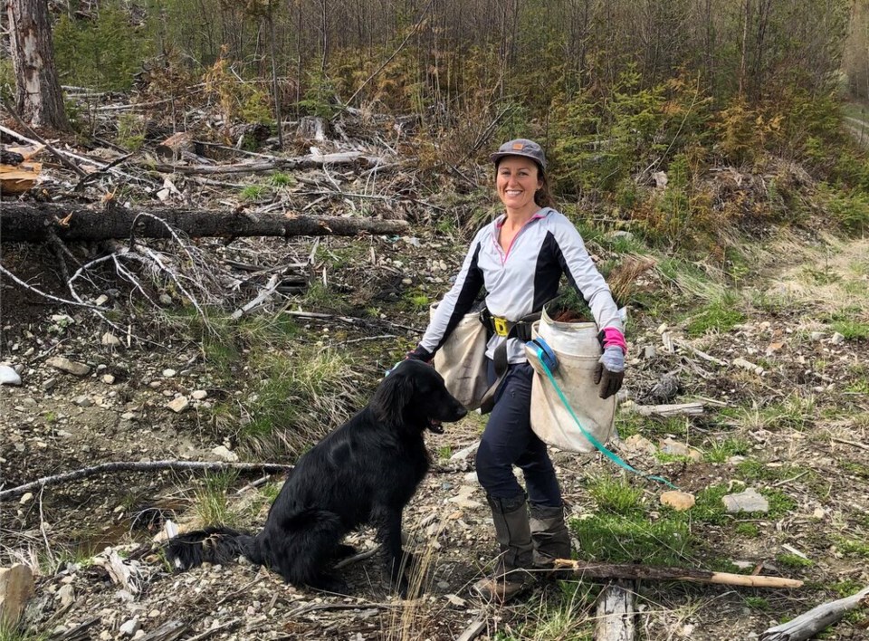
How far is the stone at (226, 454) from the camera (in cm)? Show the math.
Edge pixels: (214, 447), (235, 461)
True size ≈ 19.5 cm
Size in pixels = √((235 - 214)² + (461 - 447)²) = 25 px
Focal length ≈ 660 px
Depth = focal length × true size / size in pixels = 660 × 19.5 / 25 = 514.8 cm
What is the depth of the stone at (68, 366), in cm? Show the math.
Edge pixels: (47, 359), (90, 372)
True size ≈ 35.2 cm
Size in pixels = √((90 - 47)² + (372 - 359)²) = 45 px
Depth = focal length × true size / size in pixels = 660 × 35.2 / 45 = 516.3 cm
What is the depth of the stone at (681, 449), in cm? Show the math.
Edge pixels: (659, 443), (702, 458)
True size ≈ 32.7 cm
Size in pixels = √((702 - 659)² + (458 - 443)²) = 46 px
Depth = focal length × true size / size in pixels = 660 × 32.7 / 46 = 469.2 cm
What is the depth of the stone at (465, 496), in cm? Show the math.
Edge pixels: (449, 502), (480, 502)
True size ≈ 19.9 cm
Size in pixels = 480 - 449 = 31 px
Depth = focal length × true size / size in pixels = 660 × 19.9 / 31 = 423.7 cm
